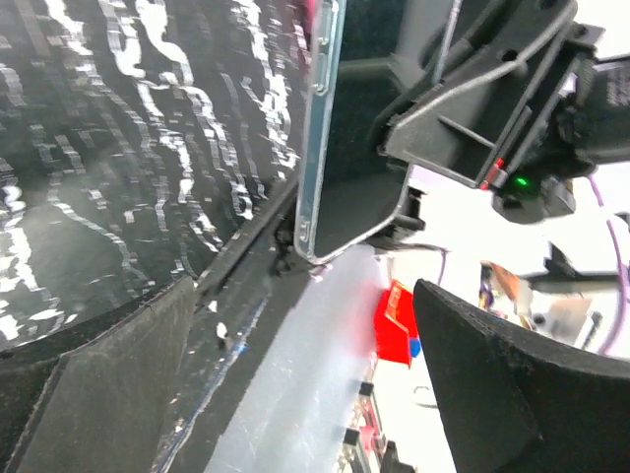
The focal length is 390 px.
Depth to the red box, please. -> About 0.858 m
